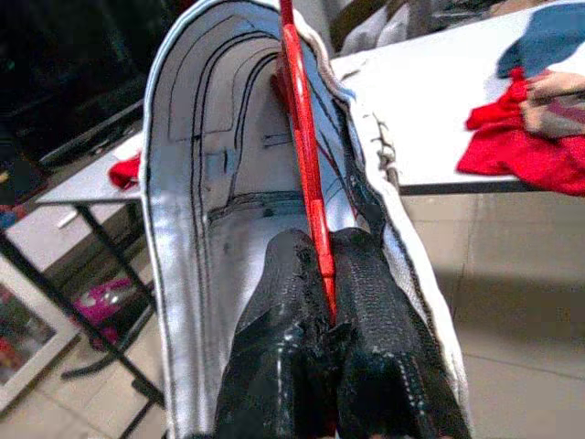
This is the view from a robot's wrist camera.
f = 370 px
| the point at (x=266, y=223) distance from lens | 7.0 inches. |
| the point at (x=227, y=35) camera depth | 5.1 inches. |
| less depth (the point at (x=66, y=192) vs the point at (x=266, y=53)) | The point at (x=266, y=53). |
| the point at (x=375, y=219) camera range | 3.9 inches. |
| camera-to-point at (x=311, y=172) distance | 3.6 inches. |
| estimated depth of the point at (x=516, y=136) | 16.1 inches. |
